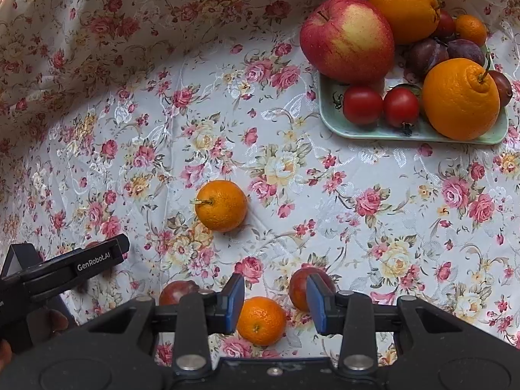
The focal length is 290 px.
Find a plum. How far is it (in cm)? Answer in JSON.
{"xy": [459, 48], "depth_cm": 19.0}
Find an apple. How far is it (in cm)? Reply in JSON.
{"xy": [346, 36], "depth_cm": 16.8}
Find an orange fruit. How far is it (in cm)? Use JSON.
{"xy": [460, 100], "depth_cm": 16.3}
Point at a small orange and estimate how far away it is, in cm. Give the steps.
Location: (221, 203)
Edges: (202, 187), (239, 224)
Size in the image = √((239 - 202)² + (224 - 187)²) = 52 px
Actual size ≈ 4.2 cm
Distance from the camera = focal length · actual size / size in the image = 290 · 4.2 / 52 = 23.4 cm
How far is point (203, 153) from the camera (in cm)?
25.7
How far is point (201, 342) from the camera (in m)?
0.063
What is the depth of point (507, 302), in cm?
19.2
